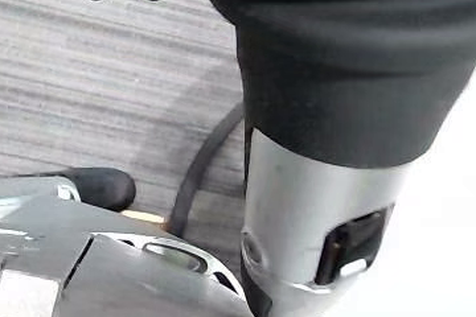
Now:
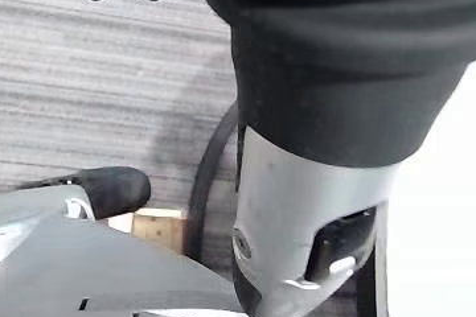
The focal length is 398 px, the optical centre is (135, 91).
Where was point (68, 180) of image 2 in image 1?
[57, 175]
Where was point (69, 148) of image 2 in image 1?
[60, 145]
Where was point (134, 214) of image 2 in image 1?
[119, 214]
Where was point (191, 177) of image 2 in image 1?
[177, 185]
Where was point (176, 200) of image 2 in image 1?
[162, 206]
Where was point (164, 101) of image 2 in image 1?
[158, 108]
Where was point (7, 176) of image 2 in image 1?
[0, 166]
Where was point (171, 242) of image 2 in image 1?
hidden
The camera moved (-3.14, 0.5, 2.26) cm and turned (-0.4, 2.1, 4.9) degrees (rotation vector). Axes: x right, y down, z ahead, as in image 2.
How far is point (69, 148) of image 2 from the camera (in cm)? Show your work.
Match in image 1: (60, 145)
Lens distortion: small
Corrected for the turn = (60, 145) rotated by (0.4, -2.1, -4.9) degrees = (50, 149)
Shift in x = 50 − 69 = -19 px
Pixels from centre = 50 − 135 = -85 px
Depth = (focal length × move right − pixels from centre × move ahead) / shift = (398 × (-3.14) − (-85) × 2.26) / (-19) = (-1249.72 − (-192.1)) / (-19) = -1057.62 / (-19) = 55.7 cm
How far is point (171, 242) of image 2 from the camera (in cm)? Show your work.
Match in image 1: hidden, so can't triangulate
Estimated depth ≈ 55.1 cm
